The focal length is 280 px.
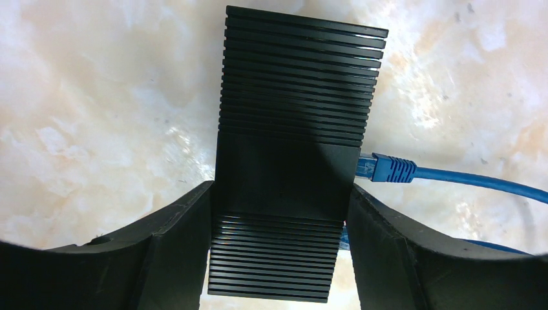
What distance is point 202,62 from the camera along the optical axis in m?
0.149

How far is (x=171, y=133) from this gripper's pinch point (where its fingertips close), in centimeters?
7.1

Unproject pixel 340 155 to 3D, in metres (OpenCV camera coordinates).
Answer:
(0.028, 0.000, 0.125)

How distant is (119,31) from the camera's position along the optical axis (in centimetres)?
14.3

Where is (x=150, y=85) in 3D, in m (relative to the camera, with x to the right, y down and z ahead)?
(-0.070, -0.038, 0.152)

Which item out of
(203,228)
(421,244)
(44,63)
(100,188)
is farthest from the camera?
(100,188)

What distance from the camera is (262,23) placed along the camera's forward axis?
0.106 m

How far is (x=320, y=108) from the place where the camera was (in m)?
0.118

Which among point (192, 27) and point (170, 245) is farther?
point (192, 27)

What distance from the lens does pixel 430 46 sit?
14.7cm

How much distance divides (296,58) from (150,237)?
0.082 m

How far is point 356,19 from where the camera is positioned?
0.466 ft

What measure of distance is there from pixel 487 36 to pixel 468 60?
0.56 inches

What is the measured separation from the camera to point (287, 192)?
0.429ft

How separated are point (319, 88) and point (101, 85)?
121mm

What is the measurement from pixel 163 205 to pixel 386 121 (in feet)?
0.480

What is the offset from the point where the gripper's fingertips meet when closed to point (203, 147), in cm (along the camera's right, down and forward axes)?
(-4.4, -2.4, 1.5)

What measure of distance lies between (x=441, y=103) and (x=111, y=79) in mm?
184

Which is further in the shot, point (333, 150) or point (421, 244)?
point (333, 150)

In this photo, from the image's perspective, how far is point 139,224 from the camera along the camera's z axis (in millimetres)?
89

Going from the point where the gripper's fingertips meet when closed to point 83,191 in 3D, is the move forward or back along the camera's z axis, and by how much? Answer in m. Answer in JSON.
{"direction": "forward", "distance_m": 0.024}

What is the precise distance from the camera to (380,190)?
175mm

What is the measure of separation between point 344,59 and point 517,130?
0.129 metres

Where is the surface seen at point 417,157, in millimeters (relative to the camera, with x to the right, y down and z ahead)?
(84, 1, 168)

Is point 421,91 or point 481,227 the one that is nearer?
point 421,91

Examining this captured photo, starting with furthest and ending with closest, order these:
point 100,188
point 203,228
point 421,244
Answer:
point 100,188 > point 203,228 > point 421,244

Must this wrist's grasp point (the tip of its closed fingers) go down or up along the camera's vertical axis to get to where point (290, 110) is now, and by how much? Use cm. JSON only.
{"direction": "up", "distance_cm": 3.8}
